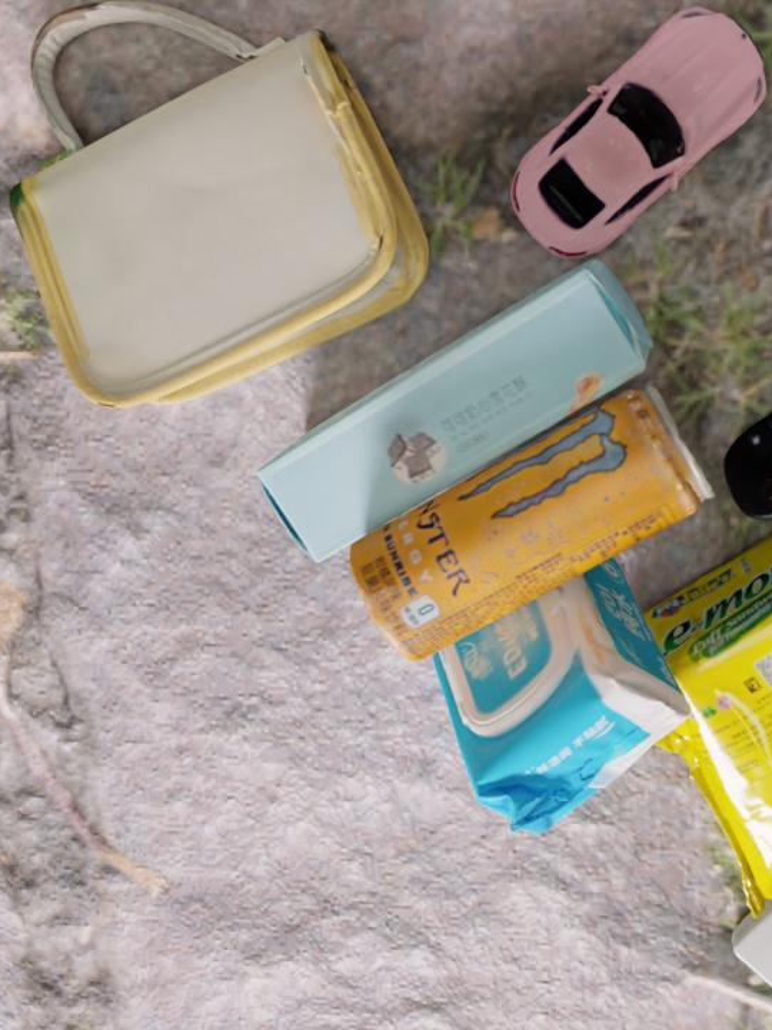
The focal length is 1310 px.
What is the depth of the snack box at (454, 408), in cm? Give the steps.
Edges: (281, 516), (635, 305)
Physical size: about 18.2 cm
Size in pixels = sqrt((635 - 281)^2 + (516 - 305)^2) = 412 px
Depth = focal length * physical size / size in pixels = 1310 * 18.2 / 412 = 57.9 cm
